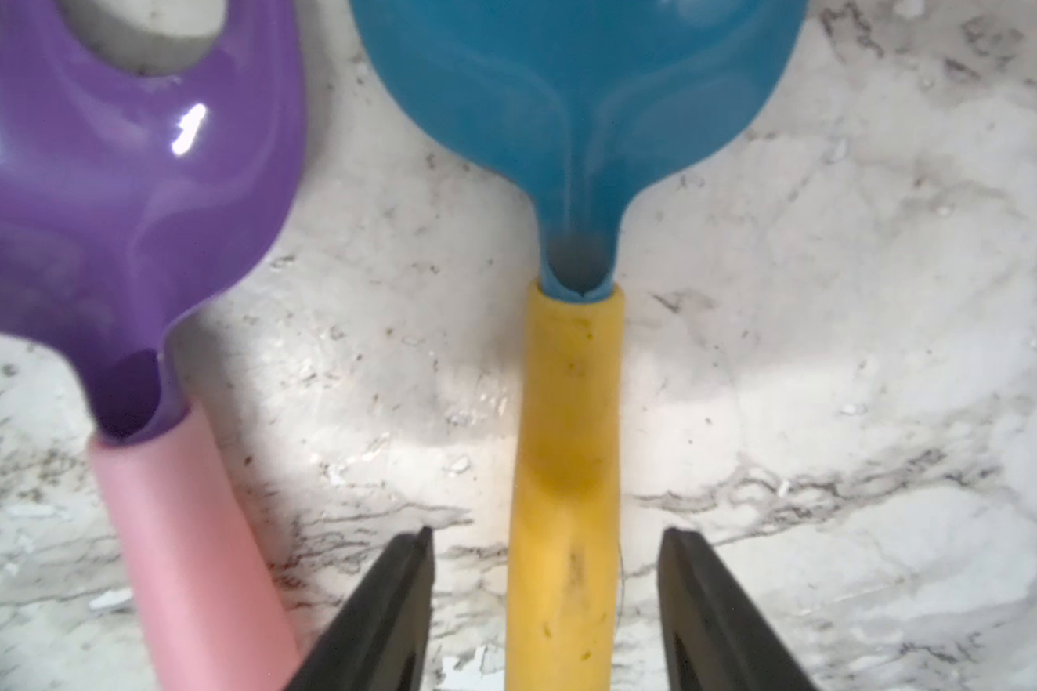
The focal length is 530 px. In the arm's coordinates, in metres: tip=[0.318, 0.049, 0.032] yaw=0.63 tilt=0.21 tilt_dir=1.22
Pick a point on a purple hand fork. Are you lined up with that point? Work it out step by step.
Purple hand fork: at (56, 195)
Spot straight below the gripper: (532, 554)
Gap right in the image: about -0.070 m
Gap up in the image: about 0.061 m
Image right, in the arm's axes = (cos(yaw), sin(yaw)) = (cos(0.63), sin(0.63)) = (0.808, 0.589)
Image up, in the arm's axes = (-sin(yaw), cos(yaw)) = (-0.589, 0.808)
Move = gap right * image right + gap up * image up = -0.070 * (0.808, 0.589) + 0.061 * (-0.589, 0.808) = (-0.092, 0.008) m
Goal = tip + move = (0.318, 0.049) + (-0.092, 0.008) = (0.226, 0.057) m
Length of the move = sqrt((-0.092)^2 + 0.008^2) = 0.092 m
Lined up (within 0.02 m)? 0.092 >= 0.02, so no
